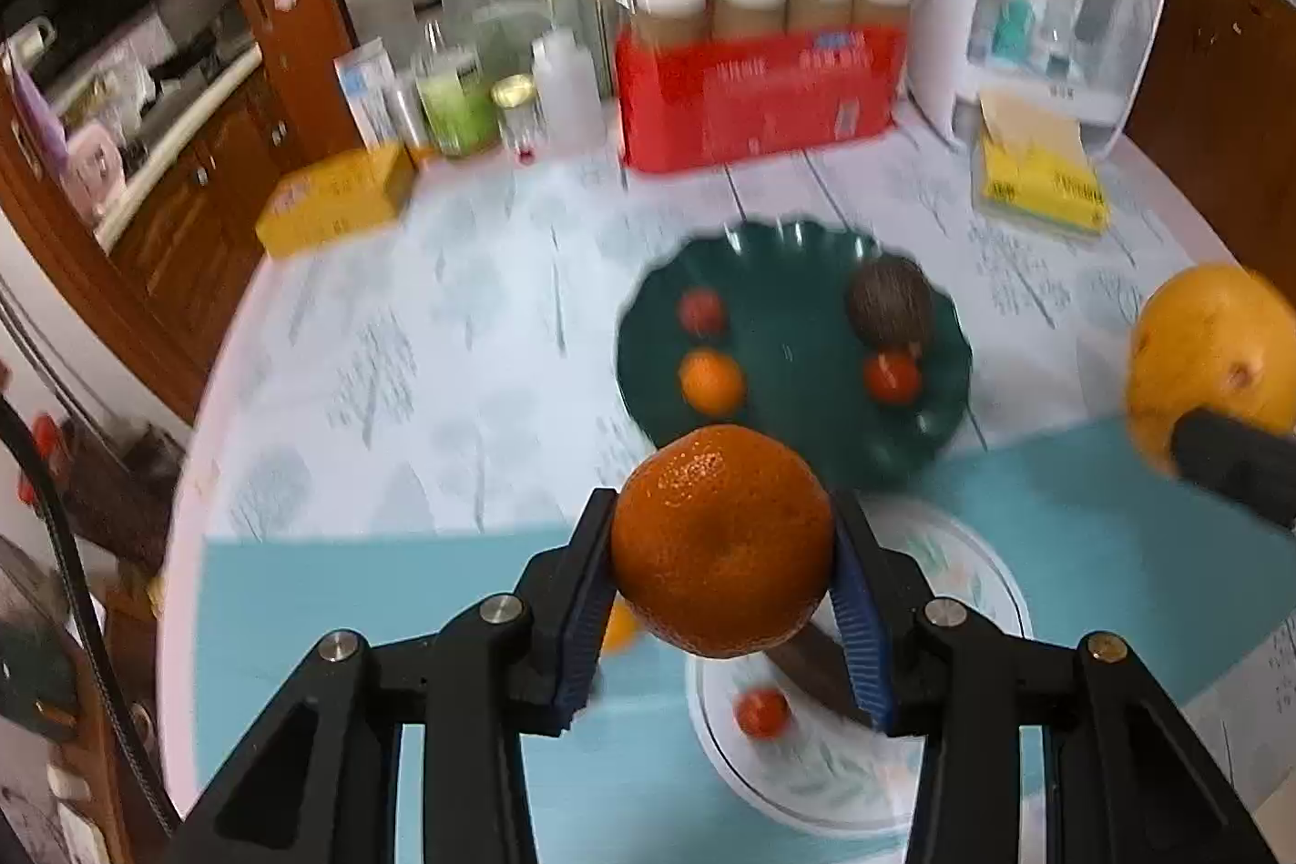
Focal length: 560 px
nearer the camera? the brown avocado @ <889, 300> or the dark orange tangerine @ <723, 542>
the dark orange tangerine
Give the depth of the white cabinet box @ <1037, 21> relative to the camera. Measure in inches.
18.1 inches
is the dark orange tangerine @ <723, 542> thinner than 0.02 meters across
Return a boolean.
false
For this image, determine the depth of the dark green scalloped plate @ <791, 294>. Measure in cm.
41.7 centimeters
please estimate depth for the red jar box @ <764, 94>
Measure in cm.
45.5 centimeters
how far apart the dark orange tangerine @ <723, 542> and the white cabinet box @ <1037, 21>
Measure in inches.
25.9 inches
